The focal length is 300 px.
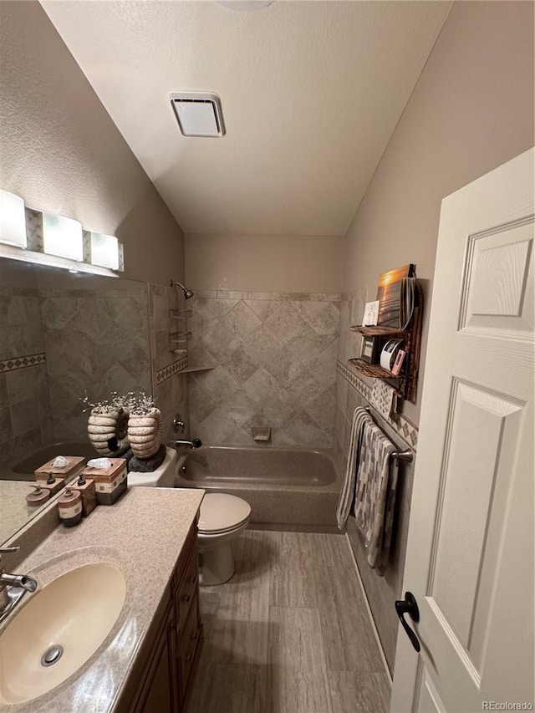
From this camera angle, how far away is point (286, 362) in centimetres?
296

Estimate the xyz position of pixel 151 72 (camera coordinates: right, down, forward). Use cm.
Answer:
(-50, -122, 129)

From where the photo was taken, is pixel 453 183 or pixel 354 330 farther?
pixel 354 330

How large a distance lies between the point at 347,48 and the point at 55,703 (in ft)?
7.14

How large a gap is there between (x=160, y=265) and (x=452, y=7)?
200 centimetres

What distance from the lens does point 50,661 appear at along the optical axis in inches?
33.8

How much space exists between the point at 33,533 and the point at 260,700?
4.14 feet

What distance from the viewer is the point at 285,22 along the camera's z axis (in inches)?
43.7

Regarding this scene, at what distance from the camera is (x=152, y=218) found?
7.01 ft

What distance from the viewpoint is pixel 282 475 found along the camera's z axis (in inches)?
118

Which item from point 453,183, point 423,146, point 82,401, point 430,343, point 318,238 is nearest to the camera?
point 430,343

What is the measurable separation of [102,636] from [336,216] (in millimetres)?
2754

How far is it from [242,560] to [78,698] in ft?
5.37

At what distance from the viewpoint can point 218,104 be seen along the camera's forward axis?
4.71 feet

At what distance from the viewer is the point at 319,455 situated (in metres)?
2.96

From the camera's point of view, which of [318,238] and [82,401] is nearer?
[82,401]

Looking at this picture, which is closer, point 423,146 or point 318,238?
point 423,146

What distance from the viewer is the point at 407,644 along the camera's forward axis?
878 millimetres

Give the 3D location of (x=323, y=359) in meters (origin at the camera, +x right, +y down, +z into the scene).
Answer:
(0.54, 0.02, 2.94)

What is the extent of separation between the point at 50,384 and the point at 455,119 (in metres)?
1.79

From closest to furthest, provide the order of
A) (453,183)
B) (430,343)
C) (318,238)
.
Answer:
(430,343) < (453,183) < (318,238)

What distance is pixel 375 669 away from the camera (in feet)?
4.89

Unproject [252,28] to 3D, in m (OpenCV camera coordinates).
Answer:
(-0.06, -1.23, 1.13)
